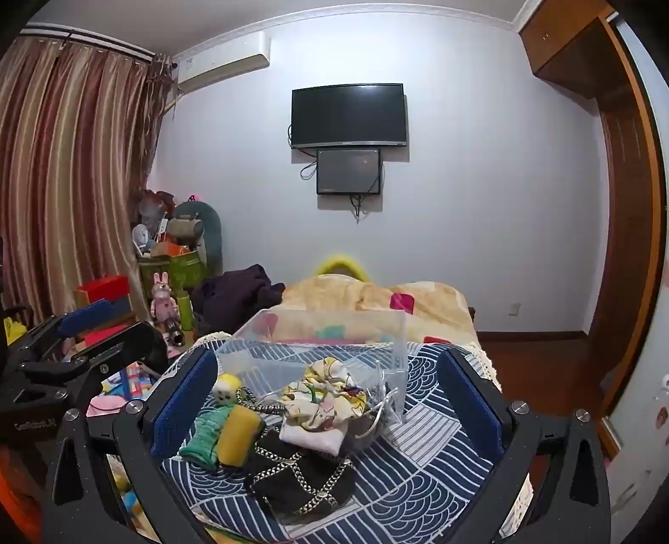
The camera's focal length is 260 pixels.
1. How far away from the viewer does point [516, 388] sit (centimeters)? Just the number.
116.7
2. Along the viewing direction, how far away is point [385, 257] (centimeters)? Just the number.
168.1
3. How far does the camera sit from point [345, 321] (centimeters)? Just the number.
44.7
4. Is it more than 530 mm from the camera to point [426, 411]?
no
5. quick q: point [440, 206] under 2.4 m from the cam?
yes
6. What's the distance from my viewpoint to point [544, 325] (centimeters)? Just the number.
154.3
